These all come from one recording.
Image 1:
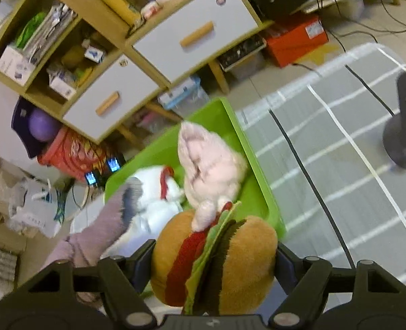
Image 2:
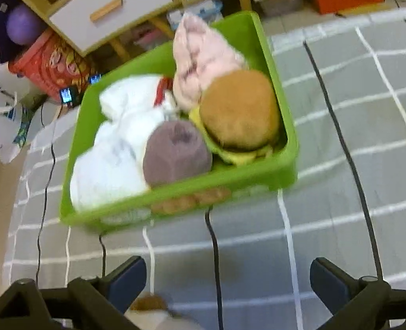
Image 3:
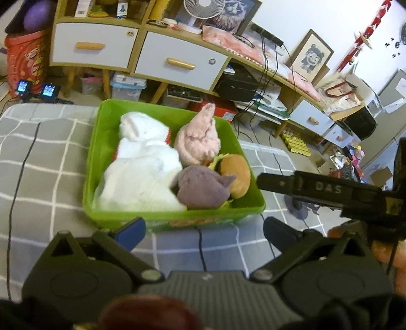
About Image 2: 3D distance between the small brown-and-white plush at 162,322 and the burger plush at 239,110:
183mm
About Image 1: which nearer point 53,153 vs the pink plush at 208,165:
The pink plush at 208,165
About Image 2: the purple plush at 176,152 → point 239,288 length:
128mm
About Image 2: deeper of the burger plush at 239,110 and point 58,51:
Point 58,51
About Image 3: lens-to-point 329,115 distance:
1125mm
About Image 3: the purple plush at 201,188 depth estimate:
231mm
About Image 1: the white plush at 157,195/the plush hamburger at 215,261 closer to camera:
The plush hamburger
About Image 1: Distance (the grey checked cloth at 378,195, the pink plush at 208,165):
198mm
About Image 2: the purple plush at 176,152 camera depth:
230mm
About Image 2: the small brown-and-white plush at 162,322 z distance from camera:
213mm
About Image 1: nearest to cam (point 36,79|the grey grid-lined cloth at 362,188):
The grey grid-lined cloth at 362,188
